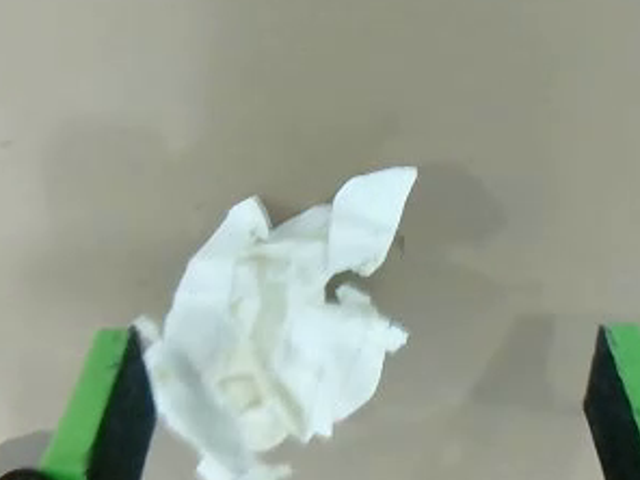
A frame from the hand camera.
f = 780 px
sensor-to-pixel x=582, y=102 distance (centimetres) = 14
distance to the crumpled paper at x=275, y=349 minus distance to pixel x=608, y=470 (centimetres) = 4
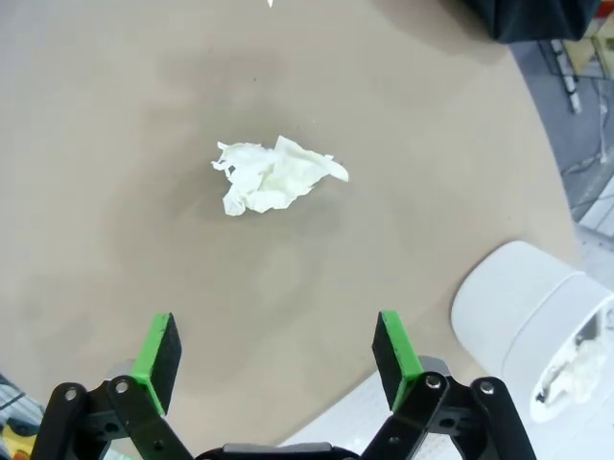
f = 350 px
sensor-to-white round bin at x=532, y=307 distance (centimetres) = 24
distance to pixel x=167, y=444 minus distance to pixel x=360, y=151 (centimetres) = -19
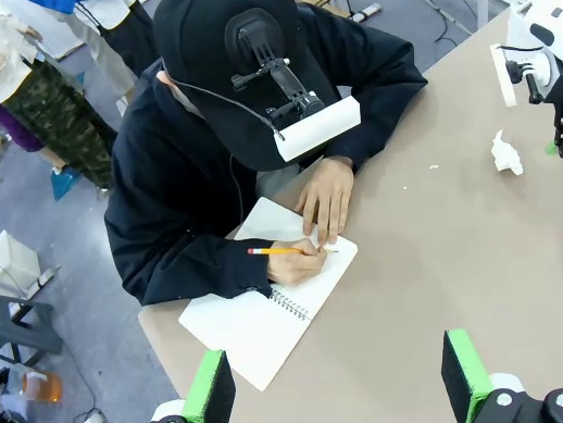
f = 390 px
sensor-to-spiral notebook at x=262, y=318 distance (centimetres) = 63
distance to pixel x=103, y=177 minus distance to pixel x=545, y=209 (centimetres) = 143
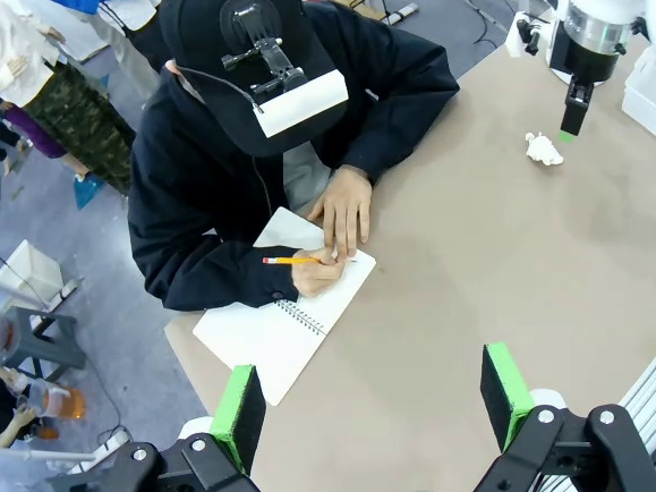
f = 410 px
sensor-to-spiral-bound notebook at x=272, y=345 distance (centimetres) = 65
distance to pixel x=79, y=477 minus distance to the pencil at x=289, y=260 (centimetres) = 71
